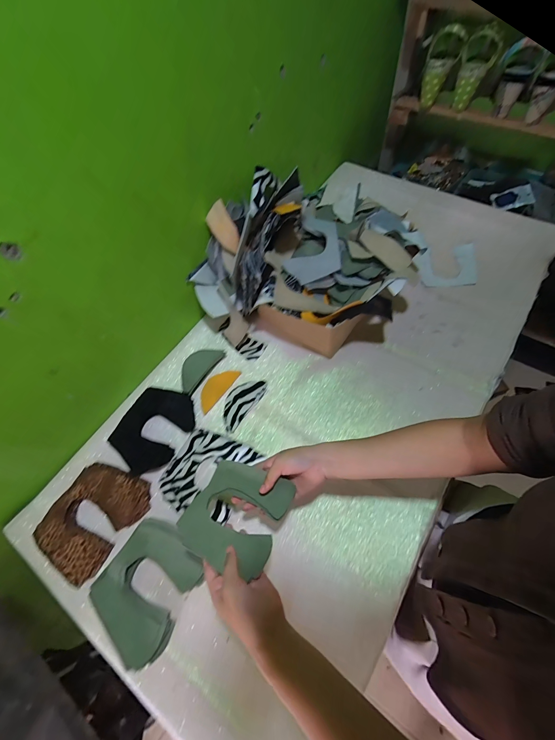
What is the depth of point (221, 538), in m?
0.412
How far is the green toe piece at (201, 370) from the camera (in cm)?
63.5
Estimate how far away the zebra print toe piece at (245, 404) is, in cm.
60.5
